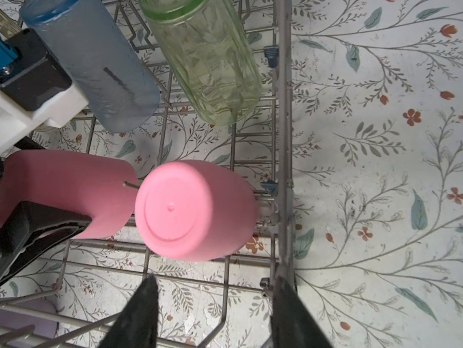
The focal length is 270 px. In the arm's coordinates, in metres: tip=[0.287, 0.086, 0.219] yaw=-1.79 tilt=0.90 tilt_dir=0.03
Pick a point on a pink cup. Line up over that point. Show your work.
Pink cup: pixel (194, 205)
Spot straight below the gripper: (276, 273)
Offset right in the image ≈ -0.034 m
Offset up in the image ≈ 0.039 m
Image right, in the arm's axes = (cos(yaw), sin(yaw)) = (cos(-1.79), sin(-1.79)) = (-0.217, -0.976)
Image up, in the arm's axes = (-sin(yaw), cos(yaw)) = (0.976, -0.217)
Move = offset right × image right + offset up × image up = -0.034 × (-0.217, -0.976) + 0.039 × (0.976, -0.217) = (0.045, 0.025) m
Target = tip + move = (0.287, 0.086) + (0.045, 0.025) = (0.332, 0.111) m
Length of the move = √(0.045² + 0.025²) = 0.051 m
Lined up before moving (within 0.02 m)? 0.051 ≥ 0.02, so no
